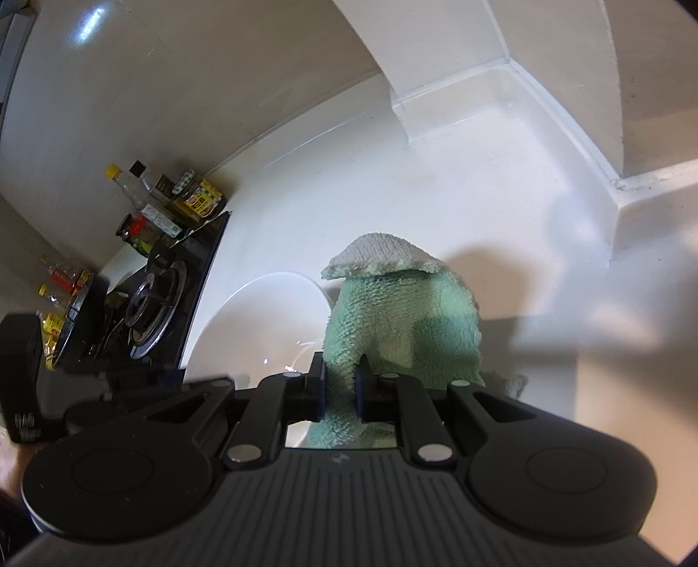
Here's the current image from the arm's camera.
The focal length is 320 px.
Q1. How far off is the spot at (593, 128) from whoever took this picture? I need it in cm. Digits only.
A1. 14.8

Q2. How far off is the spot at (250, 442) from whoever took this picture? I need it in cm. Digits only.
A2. 5.8

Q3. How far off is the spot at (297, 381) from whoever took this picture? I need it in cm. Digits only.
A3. 9.7

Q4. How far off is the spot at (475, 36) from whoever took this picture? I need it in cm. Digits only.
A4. 26.0

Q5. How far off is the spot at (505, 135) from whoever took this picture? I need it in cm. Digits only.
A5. 29.8

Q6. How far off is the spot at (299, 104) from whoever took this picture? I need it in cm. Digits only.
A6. 50.6

